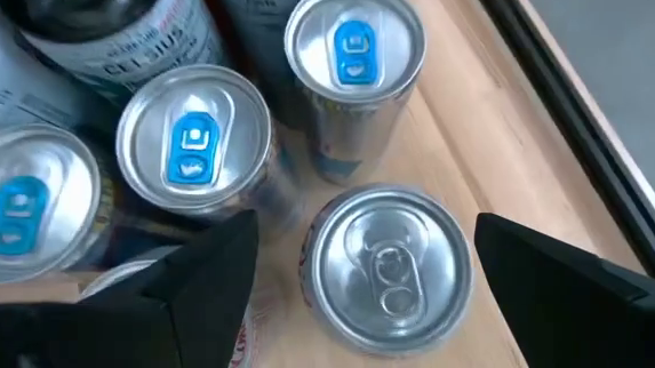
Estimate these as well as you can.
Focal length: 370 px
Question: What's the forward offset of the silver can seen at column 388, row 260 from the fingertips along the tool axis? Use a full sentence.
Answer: The gripper's remaining advance to be level with the silver can seen at column 388, row 260 is 0.9 centimeters.

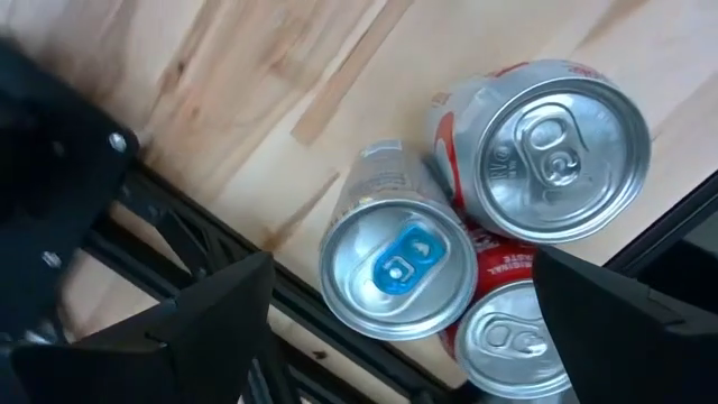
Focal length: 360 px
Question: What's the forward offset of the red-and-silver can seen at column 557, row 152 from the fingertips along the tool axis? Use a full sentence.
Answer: The gripper's remaining advance to be level with the red-and-silver can seen at column 557, row 152 is 2.0 centimeters.

